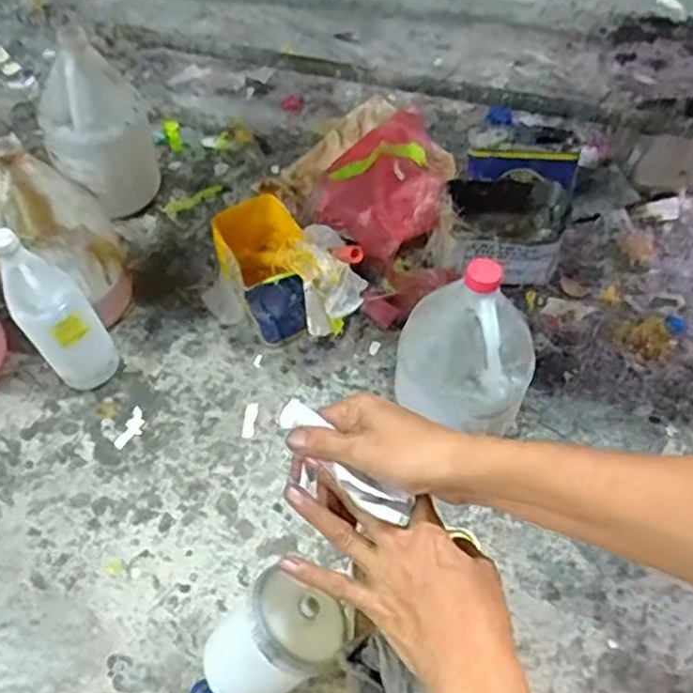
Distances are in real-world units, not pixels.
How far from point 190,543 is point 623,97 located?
1041mm

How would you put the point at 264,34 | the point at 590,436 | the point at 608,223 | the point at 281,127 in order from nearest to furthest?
the point at 590,436, the point at 608,223, the point at 281,127, the point at 264,34

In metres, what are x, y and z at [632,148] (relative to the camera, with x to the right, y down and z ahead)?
(0.458, -0.317, 1.080)

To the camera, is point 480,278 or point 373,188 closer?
point 480,278

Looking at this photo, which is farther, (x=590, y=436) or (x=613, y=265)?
(x=613, y=265)

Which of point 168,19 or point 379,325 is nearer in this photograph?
point 379,325

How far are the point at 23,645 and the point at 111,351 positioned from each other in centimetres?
37.1

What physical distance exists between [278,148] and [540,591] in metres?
0.827

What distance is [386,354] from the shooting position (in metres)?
0.957

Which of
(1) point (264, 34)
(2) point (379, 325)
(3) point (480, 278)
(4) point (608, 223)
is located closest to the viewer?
(3) point (480, 278)

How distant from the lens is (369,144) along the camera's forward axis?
105.8cm

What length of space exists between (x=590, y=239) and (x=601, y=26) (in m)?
0.587

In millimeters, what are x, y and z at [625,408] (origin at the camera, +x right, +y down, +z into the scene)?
(368, 82, 897)

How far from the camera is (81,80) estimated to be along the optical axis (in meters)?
0.918

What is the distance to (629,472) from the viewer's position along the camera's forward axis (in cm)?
38.4

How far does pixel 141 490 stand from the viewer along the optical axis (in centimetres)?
84.5

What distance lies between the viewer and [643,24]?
4.522 ft

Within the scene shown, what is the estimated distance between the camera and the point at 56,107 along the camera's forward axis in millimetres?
939

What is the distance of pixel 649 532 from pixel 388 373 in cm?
57.3

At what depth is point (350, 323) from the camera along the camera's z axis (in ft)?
3.219

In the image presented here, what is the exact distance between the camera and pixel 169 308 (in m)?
1.002

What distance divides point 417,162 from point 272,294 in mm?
344

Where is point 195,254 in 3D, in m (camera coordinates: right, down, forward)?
(-0.236, -0.144, 1.057)
